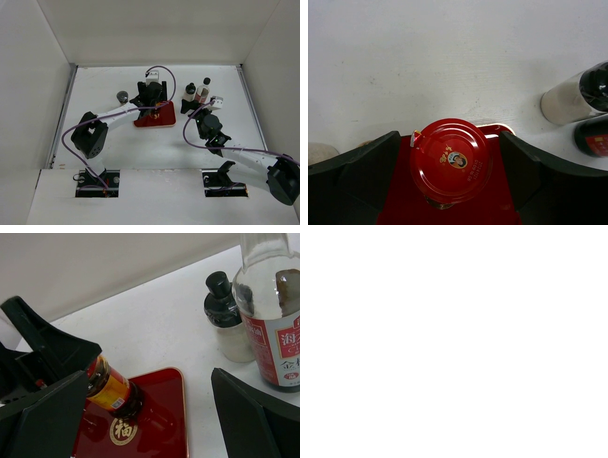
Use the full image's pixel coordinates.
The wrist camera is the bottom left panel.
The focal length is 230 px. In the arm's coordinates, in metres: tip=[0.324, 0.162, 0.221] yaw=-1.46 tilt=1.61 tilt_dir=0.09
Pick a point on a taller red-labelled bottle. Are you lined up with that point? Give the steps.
Taller red-labelled bottle: pixel (278, 319)
Spot straight below the gripper: (234, 455)
Error right in the picture ≈ 0.091 m
Error up in the picture ≈ 0.054 m
Picture right, in the arm's axes = (cos(yaw), sin(yaw)) = (cos(-1.46), sin(-1.46)) = (0.111, -0.994)
Picture up, in the arm's axes = (-sin(yaw), cos(yaw)) = (0.994, 0.111)
Move = error right × picture right + error up × picture up = 0.091 × (0.111, -0.994) + 0.054 × (0.994, 0.111) = (0.064, -0.084) m
New position = tip + move = (0.324, 0.162) + (0.064, -0.084) = (0.388, 0.078) m
Distance to move = √(0.064² + (-0.084)²) = 0.106 m
Lined up (within 0.02 m)? 0.106 ≥ 0.02, so no
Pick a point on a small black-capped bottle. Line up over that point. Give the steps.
Small black-capped bottle: pixel (225, 319)
Spot straight below the gripper: (234, 455)
Error right in the picture ≈ 0.048 m (measured parallel to the ground, though from here the point appears left of the landing spot)
Error up in the picture ≈ 0.122 m
Picture right, in the arm's axes = (cos(yaw), sin(yaw)) = (cos(-1.46), sin(-1.46)) = (0.111, -0.994)
Picture up, in the arm's axes = (-sin(yaw), cos(yaw)) = (0.994, 0.111)
Move = error right × picture right + error up × picture up = 0.048 × (0.111, -0.994) + 0.122 × (0.994, 0.111) = (0.127, -0.034) m
New position = tip + move = (0.324, 0.162) + (0.127, -0.034) = (0.451, 0.128) m
Distance to move = √(0.127² + (-0.034)²) = 0.131 m
Lined up already (within 0.02 m)? 0.131 ≥ 0.02, so no
